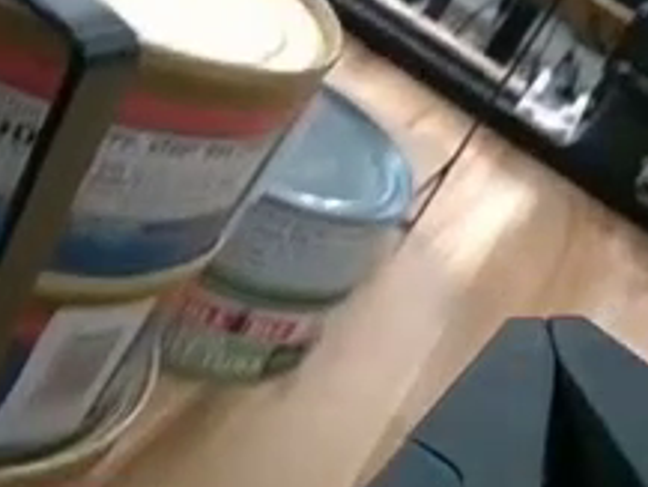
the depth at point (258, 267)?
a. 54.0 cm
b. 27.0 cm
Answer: b.
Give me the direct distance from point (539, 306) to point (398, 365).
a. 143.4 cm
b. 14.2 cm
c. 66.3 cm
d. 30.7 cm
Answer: b.
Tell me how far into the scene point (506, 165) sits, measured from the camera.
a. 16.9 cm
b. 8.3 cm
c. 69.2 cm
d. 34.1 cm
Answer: c.
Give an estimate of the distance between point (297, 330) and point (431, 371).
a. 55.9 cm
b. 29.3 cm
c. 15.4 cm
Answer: c.
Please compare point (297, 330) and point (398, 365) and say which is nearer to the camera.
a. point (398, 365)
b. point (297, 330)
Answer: b.
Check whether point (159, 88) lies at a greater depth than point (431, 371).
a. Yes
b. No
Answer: b.
